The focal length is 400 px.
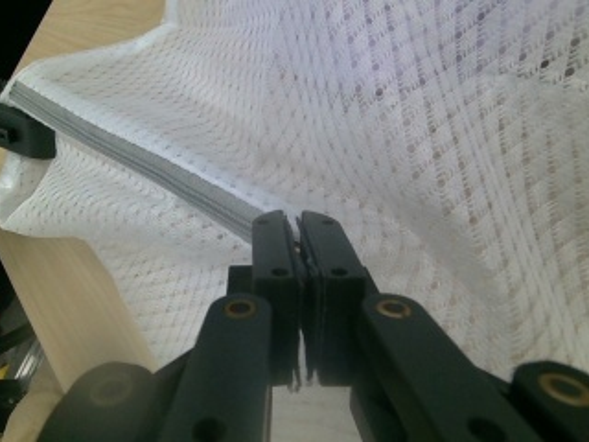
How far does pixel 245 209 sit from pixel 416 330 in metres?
0.07

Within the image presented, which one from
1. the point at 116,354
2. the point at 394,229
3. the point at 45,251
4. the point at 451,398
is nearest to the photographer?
the point at 451,398

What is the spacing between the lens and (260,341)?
2.38 inches

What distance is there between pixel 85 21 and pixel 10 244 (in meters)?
0.22

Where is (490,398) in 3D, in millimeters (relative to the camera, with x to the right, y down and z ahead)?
(24, 22, 51)

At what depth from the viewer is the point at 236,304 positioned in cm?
7.0

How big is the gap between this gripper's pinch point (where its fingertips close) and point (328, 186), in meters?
0.07

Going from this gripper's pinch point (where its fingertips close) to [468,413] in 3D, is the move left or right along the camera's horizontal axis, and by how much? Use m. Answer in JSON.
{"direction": "right", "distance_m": 0.022}

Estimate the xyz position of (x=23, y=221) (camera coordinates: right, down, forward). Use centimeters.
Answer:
(-13.7, 0.0, 18.9)

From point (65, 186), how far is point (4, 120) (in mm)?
40

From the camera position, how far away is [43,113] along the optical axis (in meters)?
0.17

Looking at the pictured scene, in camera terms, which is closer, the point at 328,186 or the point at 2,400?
the point at 328,186

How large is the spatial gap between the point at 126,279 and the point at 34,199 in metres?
0.06

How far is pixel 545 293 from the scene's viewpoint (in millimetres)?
129

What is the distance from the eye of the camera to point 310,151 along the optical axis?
17.9cm

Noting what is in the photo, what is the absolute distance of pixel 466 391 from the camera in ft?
0.17

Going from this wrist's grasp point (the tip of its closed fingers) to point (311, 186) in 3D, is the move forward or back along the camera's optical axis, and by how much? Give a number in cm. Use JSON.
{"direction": "forward", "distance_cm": 6.6}

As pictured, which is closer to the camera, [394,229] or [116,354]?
[394,229]

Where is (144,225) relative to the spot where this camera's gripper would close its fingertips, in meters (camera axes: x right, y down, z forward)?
(-0.061, -0.004, 0.050)

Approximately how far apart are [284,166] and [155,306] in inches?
3.43

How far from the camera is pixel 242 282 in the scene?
0.277ft

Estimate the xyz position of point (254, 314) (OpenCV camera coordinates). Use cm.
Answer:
(-0.7, 1.6, 6.7)

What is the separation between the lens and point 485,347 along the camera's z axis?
0.13m

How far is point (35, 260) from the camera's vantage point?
0.30 m

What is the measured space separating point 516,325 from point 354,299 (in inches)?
3.22

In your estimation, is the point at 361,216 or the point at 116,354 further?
the point at 116,354

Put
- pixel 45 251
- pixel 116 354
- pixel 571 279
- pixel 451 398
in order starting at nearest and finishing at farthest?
1. pixel 451 398
2. pixel 571 279
3. pixel 116 354
4. pixel 45 251
